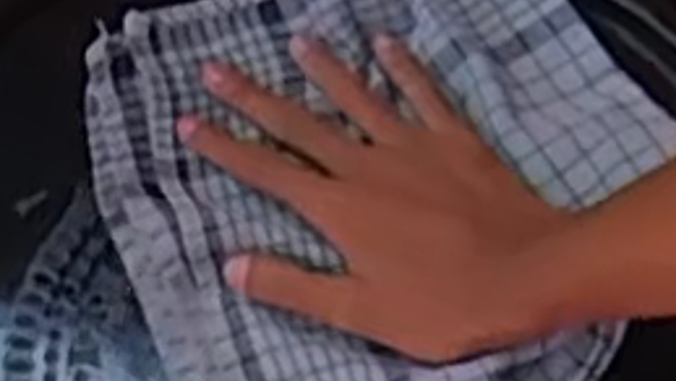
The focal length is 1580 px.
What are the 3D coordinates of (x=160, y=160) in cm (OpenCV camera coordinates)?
(-7.7, -1.3, 68.4)

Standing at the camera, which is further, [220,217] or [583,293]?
[220,217]

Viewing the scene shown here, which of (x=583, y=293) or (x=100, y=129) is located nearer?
(x=583, y=293)

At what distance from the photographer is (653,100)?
670 millimetres

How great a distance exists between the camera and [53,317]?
0.66 m

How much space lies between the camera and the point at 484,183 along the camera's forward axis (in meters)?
0.64

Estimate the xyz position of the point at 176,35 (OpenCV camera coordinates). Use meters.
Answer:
(-0.073, -0.070, 0.711)

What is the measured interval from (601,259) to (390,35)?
214mm

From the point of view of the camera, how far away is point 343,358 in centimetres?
63.6

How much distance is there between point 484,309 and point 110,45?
21.6 centimetres

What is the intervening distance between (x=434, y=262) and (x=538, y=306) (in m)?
0.06

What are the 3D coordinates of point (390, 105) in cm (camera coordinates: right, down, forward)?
(2.3, -3.7, 69.1)

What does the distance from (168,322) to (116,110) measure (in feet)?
0.34

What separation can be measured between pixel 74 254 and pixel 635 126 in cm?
24.3

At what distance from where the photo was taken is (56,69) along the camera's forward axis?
0.70 metres

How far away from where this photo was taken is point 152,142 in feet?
2.25

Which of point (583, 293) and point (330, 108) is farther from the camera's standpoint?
point (330, 108)

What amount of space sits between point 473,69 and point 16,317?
0.22m

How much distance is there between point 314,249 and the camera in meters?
0.66

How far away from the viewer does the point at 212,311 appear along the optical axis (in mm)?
652

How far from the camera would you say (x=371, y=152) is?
664 millimetres
